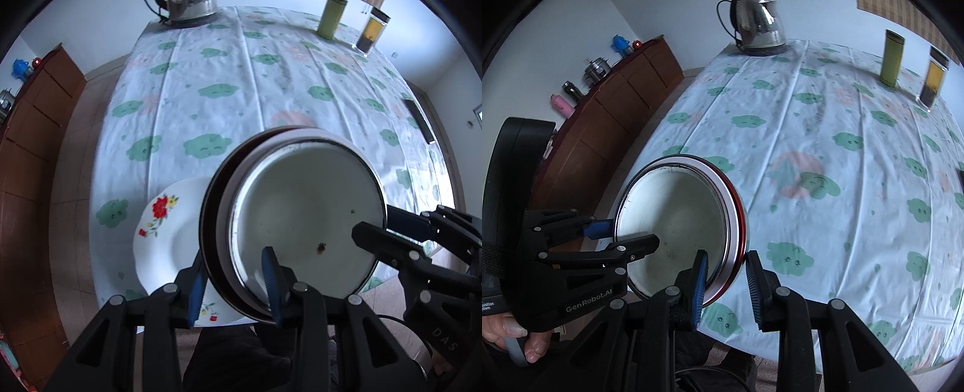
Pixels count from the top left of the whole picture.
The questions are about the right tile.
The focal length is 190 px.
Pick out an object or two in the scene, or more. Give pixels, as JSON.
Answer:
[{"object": "tea jar", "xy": [934, 81]}, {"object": "kettle", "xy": [756, 25]}, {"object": "green tumbler", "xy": [891, 59]}]

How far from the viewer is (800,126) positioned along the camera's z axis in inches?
12.20

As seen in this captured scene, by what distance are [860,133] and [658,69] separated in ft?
7.687

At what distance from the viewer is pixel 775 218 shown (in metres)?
0.264

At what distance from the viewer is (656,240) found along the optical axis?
162 mm

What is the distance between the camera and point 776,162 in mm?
297

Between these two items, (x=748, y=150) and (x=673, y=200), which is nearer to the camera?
(x=673, y=200)

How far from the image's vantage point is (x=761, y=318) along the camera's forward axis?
6.8 centimetres

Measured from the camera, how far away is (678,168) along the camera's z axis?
0.449ft

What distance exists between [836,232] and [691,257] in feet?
0.661

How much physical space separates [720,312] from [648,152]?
1.229 ft

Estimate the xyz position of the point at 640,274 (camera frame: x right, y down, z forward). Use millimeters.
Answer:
(-76, 60, 149)

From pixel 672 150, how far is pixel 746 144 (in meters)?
0.163

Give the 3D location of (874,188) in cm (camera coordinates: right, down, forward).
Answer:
(24.3, -3.2, 22.9)

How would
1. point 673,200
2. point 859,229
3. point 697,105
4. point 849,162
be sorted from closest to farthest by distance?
point 673,200
point 859,229
point 849,162
point 697,105

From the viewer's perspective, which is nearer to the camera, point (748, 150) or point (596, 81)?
point (748, 150)

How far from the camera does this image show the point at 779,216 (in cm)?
26.3

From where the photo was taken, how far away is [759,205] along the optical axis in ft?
0.914
